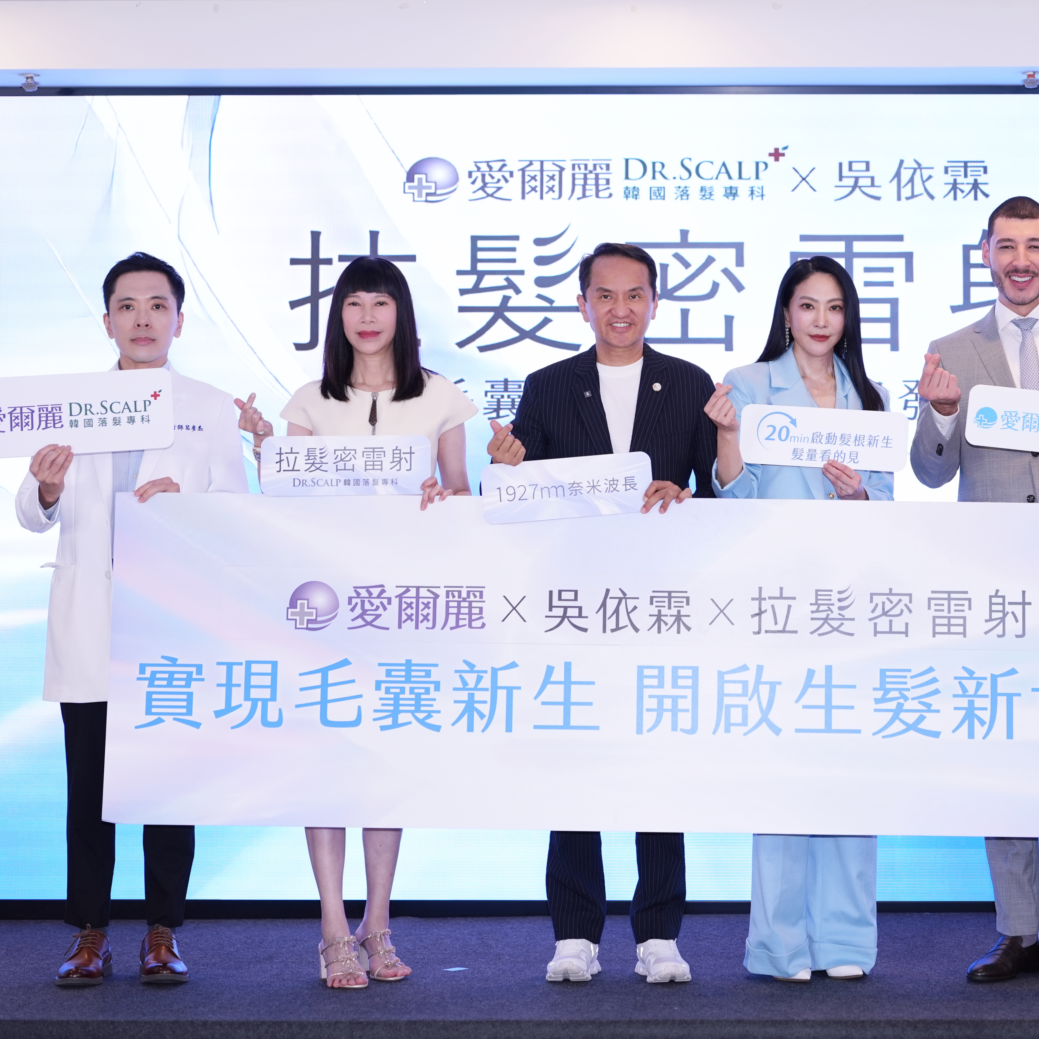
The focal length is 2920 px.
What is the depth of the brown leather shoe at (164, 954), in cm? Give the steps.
Edge pixels: (163, 925), (163, 984)
Real size across the view ≈ 13.4 cm
Size in pixels = 984 - 925 = 59 px
Distance = focal length · real size / size in pixels = 2920 · 13.4 / 59 = 663.2 cm
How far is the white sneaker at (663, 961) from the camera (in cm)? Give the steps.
Edge pixels: (634, 970), (690, 970)
Real size across the view ≈ 13.1 cm
Size in pixels = 690 - 634 = 56 px
Distance = focal length · real size / size in pixels = 2920 · 13.1 / 56 = 683.1 cm
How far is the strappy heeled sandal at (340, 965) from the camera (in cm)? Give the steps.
Edge pixels: (343, 936), (343, 988)
Real size across the view ≈ 11.9 cm
Size in pixels = 988 - 936 = 52 px
Distance = focal length · real size / size in pixels = 2920 · 11.9 / 52 = 668.2 cm
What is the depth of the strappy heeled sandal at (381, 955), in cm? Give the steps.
Edge pixels: (376, 930), (392, 982)
Real size across the view ≈ 12.5 cm
Size in pixels = √((392 - 376)² + (982 - 930)²) = 54 px
Distance = focal length · real size / size in pixels = 2920 · 12.5 / 54 = 675.9 cm
